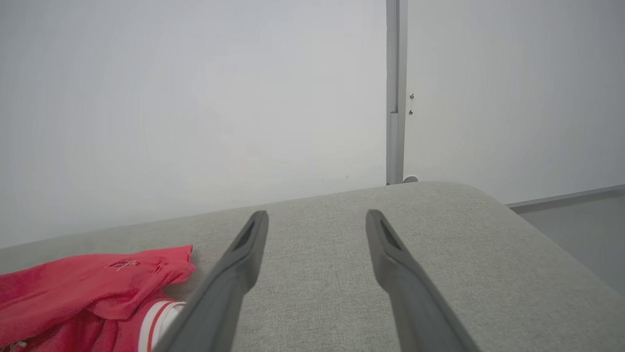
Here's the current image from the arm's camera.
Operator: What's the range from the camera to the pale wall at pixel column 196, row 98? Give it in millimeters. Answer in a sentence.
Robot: The camera is separated from the pale wall at pixel column 196, row 98 by 521 millimeters.
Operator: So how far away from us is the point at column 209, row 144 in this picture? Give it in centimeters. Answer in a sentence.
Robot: From where the picture was taken, the point at column 209, row 144 is about 56.5 centimeters away.
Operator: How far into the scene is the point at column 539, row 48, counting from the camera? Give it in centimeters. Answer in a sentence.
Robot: From the viewpoint of this photo, the point at column 539, row 48 is 59.4 centimeters away.
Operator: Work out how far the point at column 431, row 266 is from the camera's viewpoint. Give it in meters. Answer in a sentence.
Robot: The distance between the lens and the point at column 431, row 266 is 0.277 meters.
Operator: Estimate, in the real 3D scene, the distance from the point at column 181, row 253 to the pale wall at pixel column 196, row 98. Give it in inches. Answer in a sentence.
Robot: Measured point to point, the point at column 181, row 253 and the pale wall at pixel column 196, row 98 are 14.0 inches apart.
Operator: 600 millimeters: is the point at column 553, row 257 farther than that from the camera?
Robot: No.
